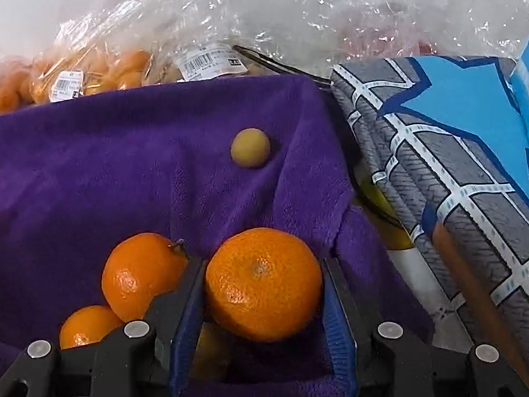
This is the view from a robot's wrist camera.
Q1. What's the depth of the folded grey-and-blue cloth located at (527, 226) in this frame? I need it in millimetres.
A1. 112

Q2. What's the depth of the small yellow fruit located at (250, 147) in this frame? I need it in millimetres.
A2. 201

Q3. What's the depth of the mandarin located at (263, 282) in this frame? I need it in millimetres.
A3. 98

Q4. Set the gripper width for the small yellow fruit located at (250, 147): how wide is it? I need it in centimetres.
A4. 2.5

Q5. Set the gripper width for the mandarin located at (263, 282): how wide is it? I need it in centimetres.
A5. 3.8

